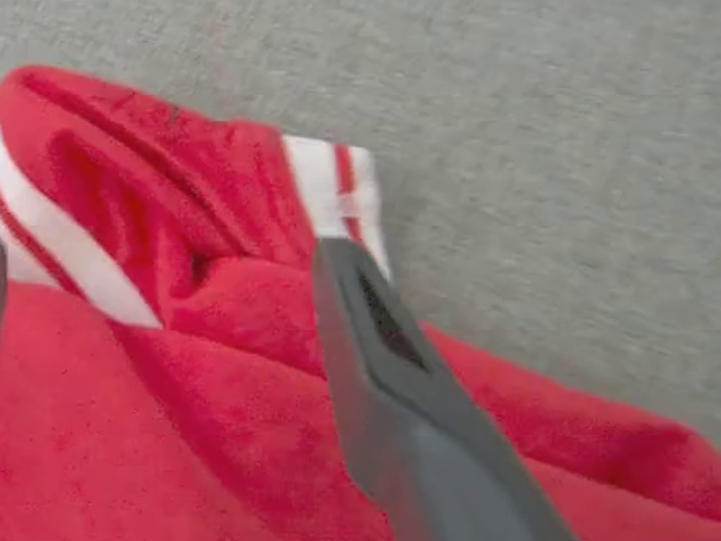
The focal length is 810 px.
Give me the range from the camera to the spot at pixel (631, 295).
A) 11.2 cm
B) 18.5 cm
B)
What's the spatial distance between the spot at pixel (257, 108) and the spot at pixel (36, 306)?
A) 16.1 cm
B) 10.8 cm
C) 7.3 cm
C)
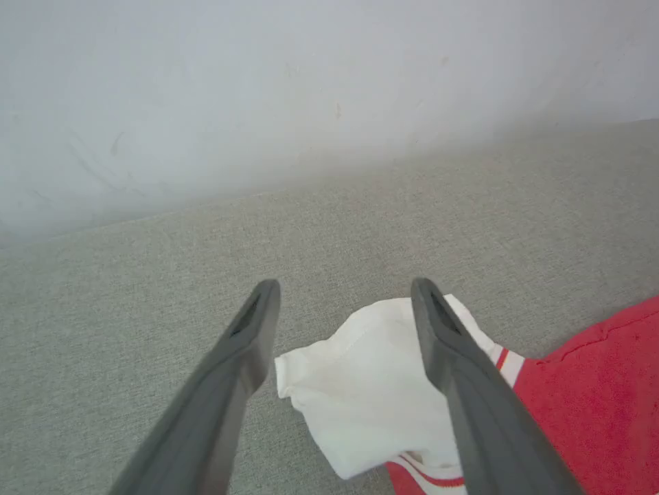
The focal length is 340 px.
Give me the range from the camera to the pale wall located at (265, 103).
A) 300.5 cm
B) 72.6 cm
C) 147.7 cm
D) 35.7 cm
D)
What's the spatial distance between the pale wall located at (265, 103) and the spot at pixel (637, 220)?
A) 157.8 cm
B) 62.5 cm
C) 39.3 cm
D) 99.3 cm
C)
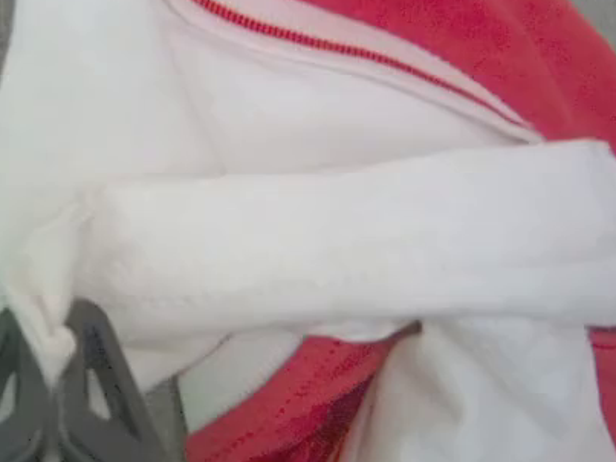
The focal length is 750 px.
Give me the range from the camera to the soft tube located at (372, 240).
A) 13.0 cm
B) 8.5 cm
A)
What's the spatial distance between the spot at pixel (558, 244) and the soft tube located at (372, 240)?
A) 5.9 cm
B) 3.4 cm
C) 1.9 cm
B)
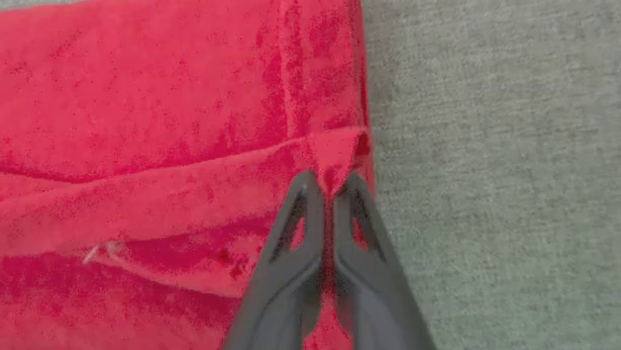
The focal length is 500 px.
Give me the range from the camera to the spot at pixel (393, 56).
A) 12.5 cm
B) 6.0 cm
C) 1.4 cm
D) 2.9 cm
A)
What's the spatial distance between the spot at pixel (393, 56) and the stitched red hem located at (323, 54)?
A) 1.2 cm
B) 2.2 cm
B)
